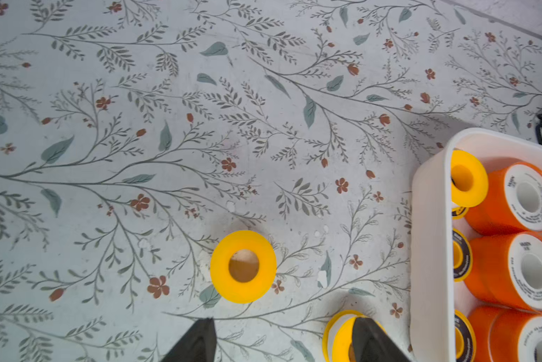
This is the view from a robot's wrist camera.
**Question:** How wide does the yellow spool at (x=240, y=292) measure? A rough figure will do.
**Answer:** 6 cm

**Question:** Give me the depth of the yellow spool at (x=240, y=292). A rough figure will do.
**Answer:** 20 cm

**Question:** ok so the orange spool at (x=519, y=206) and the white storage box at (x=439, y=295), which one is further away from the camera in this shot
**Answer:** the orange spool

